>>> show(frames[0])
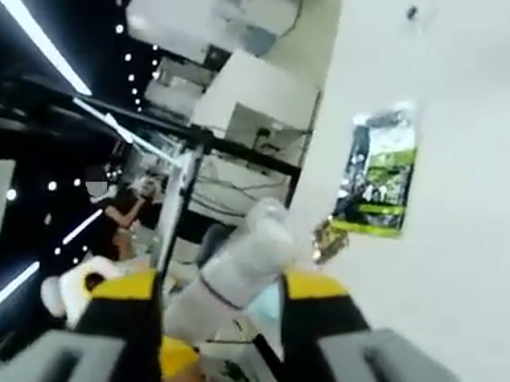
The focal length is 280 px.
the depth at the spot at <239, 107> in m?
1.9
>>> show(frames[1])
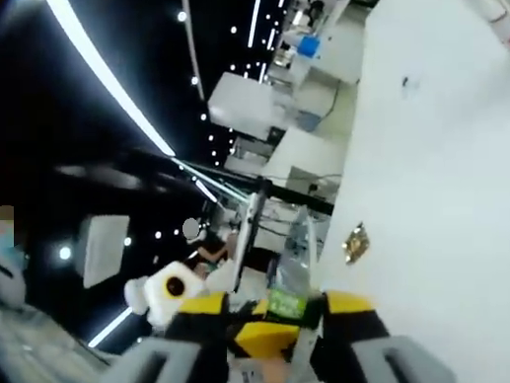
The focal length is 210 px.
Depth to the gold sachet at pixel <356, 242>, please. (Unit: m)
0.3
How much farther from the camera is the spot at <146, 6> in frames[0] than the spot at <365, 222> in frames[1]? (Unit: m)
3.1
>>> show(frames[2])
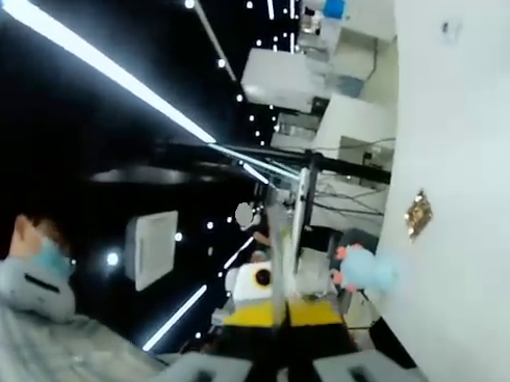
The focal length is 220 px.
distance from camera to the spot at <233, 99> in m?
4.5
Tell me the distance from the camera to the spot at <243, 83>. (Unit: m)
4.2
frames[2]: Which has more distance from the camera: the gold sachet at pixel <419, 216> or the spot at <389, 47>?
spot at <389, 47>
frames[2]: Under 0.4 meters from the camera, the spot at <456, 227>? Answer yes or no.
yes
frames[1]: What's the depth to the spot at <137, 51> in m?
1.9
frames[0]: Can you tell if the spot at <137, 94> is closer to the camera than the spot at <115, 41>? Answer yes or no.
no
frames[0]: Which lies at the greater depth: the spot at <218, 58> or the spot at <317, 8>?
spot at <218, 58>
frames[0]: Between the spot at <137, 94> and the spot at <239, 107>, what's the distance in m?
4.6
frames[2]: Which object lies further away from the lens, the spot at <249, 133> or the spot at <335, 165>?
spot at <249, 133>
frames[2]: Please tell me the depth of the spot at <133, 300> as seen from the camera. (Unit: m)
2.6
